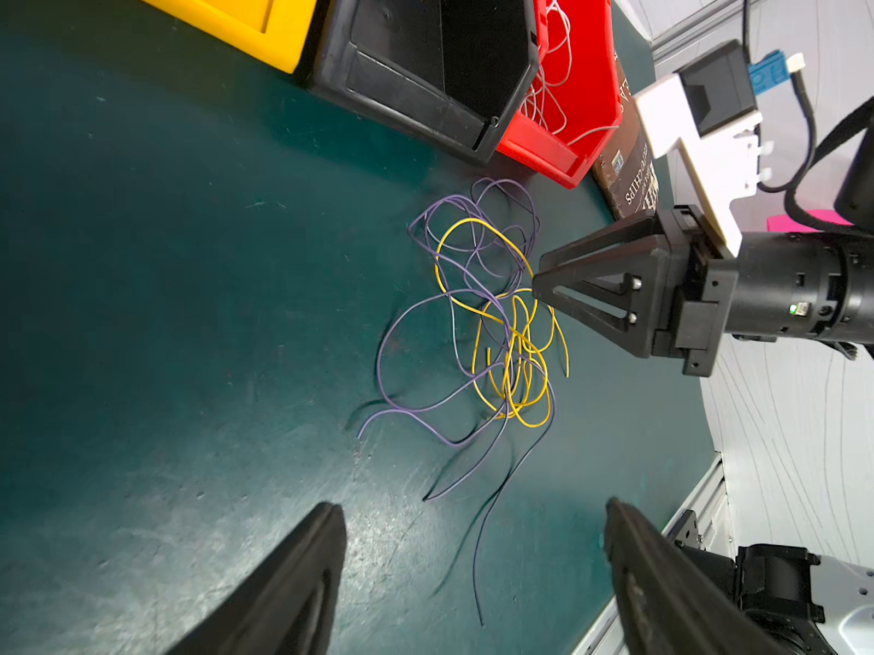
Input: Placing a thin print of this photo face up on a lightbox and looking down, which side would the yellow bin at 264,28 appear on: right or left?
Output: left
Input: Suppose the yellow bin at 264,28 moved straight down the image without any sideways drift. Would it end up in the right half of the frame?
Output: no
